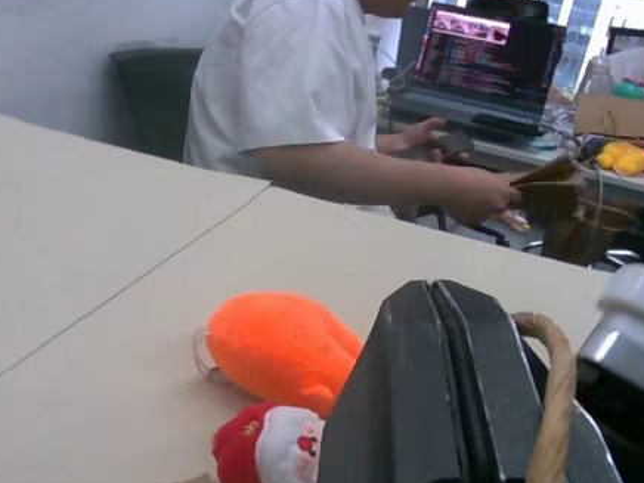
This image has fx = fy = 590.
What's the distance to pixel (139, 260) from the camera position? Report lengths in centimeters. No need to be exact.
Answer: 52
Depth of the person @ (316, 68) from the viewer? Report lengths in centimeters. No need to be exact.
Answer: 85
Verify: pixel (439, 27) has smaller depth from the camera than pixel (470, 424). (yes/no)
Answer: No.
